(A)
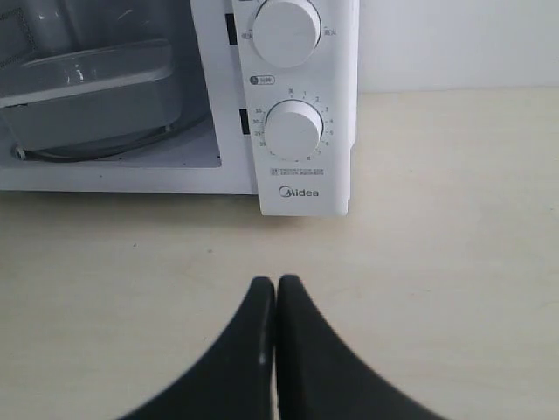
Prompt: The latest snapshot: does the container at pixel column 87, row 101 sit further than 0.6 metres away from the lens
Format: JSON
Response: {"value": false}

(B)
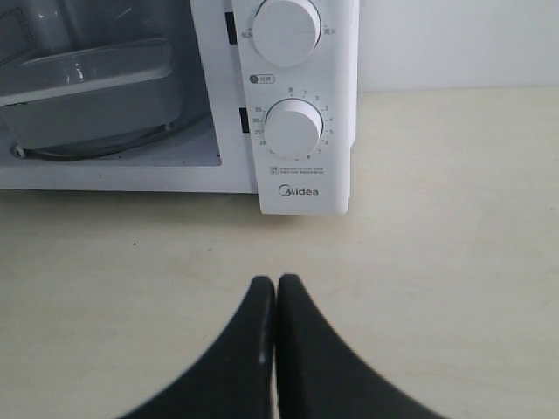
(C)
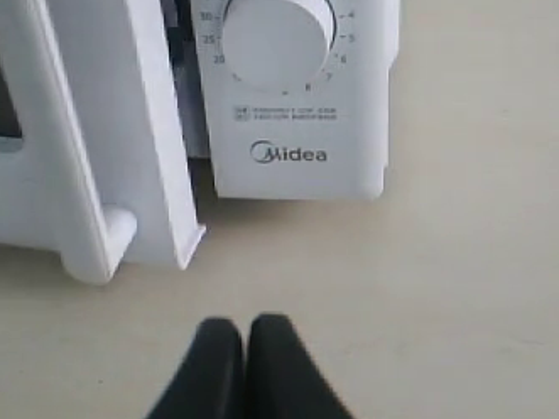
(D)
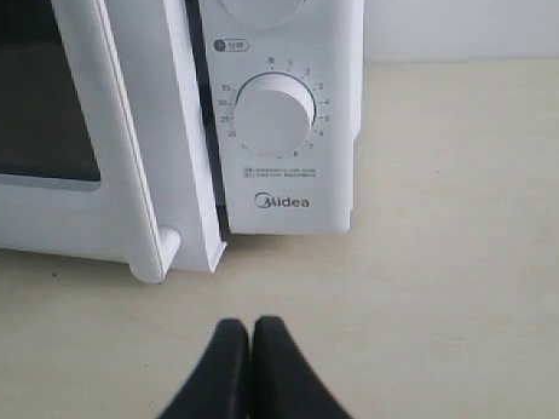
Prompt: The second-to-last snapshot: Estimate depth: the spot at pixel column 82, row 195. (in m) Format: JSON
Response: {"value_m": 0.324}

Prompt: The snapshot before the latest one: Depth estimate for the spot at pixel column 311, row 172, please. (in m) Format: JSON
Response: {"value_m": 0.382}

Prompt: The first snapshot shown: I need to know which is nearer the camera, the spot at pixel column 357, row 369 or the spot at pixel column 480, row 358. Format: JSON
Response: {"value": "spot at pixel column 357, row 369"}

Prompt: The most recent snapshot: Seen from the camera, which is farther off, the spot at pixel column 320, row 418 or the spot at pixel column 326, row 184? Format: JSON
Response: {"value": "spot at pixel column 326, row 184"}

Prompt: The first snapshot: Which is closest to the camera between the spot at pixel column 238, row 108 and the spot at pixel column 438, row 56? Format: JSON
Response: {"value": "spot at pixel column 238, row 108"}

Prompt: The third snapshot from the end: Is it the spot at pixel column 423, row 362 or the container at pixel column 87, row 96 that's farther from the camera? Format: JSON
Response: {"value": "container at pixel column 87, row 96"}

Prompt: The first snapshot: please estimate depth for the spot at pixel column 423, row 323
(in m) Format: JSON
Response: {"value_m": 0.312}

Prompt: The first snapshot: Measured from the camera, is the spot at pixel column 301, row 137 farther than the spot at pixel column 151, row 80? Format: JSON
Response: {"value": false}

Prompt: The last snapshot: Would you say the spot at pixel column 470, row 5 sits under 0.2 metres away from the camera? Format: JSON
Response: {"value": false}

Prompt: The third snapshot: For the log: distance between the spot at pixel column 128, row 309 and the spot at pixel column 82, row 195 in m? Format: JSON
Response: {"value_m": 0.071}

